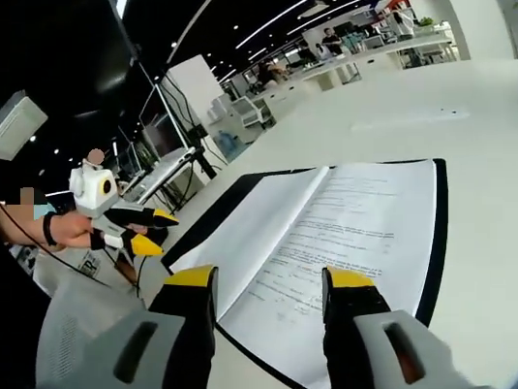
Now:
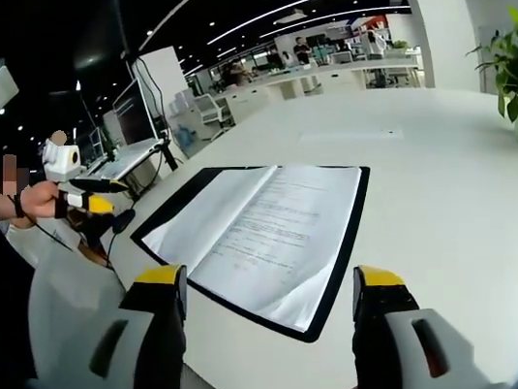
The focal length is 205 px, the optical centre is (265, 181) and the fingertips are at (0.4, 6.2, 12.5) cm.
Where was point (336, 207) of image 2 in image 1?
[414, 215]
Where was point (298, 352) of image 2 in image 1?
out of view
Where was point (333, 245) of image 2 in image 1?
[419, 272]
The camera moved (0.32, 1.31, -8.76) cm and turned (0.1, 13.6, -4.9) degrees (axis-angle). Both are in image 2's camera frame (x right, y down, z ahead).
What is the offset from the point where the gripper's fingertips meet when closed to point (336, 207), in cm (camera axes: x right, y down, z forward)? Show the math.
Same point in image 1: (414, 215)
Lens distortion: too large to triangulate
Depth by eye ≈ 29.5 cm
Right of the camera ≈ 10.7 cm
Down from the camera ≈ 3.9 cm
Offset = (right, down, depth) − fingertips = (10.7, 3.9, 29.5) − (0.4, 6.2, 12.5) = (10.3, -2.3, 17.0) cm
Would closing now pinch that exact spot? no
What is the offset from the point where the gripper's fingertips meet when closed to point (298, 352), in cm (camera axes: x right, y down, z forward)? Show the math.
Same point in image 1: out of view, so can't triangulate
Depth by eye ≈ 14.6 cm
Right of the camera ≈ 3.2 cm
Down from the camera ≈ 16.7 cm
Offset = (right, down, depth) − fingertips = (3.2, 16.7, 14.6) − (0.4, 6.2, 12.5) = (2.8, 10.5, 2.1) cm
Would closing now pinch that exact spot? no
